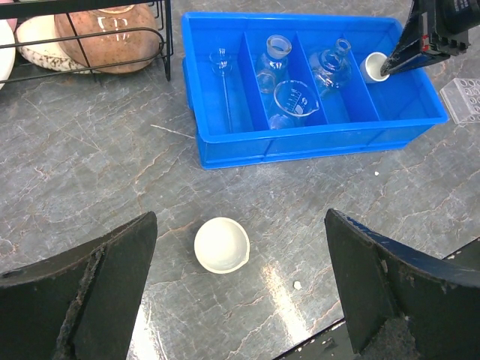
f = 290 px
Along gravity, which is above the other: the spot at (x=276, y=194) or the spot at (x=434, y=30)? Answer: It's the spot at (x=434, y=30).
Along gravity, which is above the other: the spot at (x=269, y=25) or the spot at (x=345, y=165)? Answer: It's the spot at (x=269, y=25).
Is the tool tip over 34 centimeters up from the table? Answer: No.
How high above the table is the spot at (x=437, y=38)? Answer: Its height is 14.7 centimeters.
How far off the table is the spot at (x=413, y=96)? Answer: Its height is 6.0 centimeters.
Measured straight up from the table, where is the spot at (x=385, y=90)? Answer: Its height is 1.6 centimeters.
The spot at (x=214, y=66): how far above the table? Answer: It's 1.5 centimeters up.
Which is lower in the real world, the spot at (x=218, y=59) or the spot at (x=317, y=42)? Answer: It's the spot at (x=218, y=59).
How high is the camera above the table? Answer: The camera is at 36.8 centimeters.
